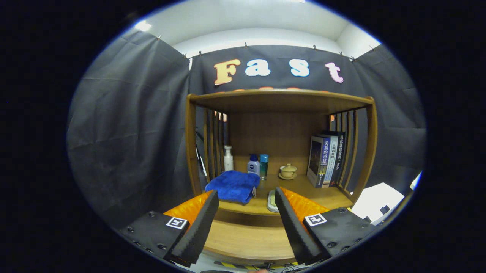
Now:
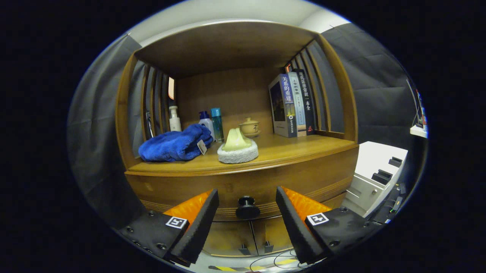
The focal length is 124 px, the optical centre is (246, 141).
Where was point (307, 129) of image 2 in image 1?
[330, 183]
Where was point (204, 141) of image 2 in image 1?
[255, 186]
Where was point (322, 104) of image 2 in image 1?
[347, 168]
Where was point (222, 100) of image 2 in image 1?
[270, 143]
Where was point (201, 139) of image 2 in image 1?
[254, 186]
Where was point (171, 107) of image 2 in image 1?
[226, 147]
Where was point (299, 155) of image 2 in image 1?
hidden
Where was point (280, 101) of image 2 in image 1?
[317, 159]
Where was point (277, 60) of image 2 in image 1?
[325, 111]
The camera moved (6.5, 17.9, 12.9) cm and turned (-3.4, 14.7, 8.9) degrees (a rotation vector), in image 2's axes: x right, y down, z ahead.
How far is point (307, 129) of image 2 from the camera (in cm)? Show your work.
Same point in image 1: (330, 183)
Lens distortion: too large to triangulate
Estimated depth ≈ 38.9 cm
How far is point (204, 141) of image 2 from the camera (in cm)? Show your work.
Same point in image 1: (255, 186)
Lens distortion: too large to triangulate
Estimated depth ≈ 34.5 cm
